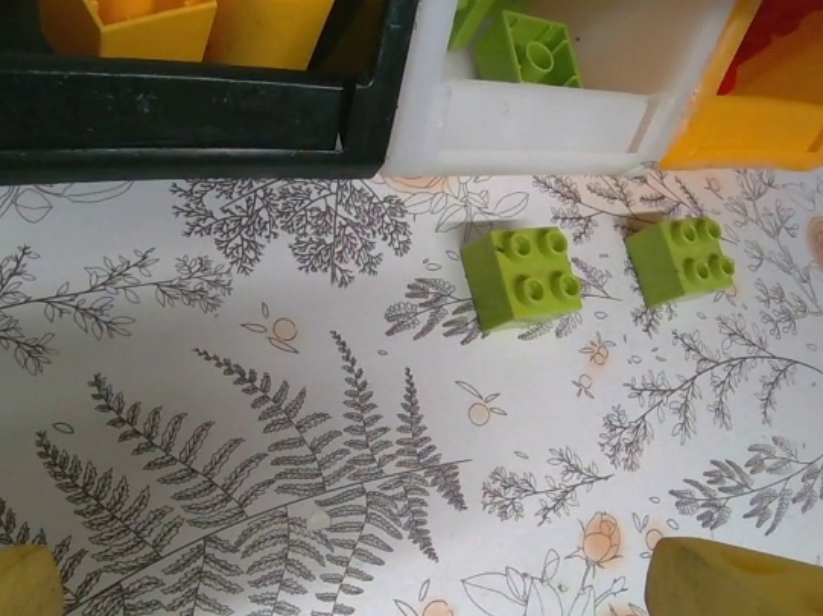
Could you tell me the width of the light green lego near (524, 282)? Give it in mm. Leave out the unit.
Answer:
36
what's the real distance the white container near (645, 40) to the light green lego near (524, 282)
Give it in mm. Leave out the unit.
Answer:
115
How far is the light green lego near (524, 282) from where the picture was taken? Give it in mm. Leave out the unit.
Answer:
196
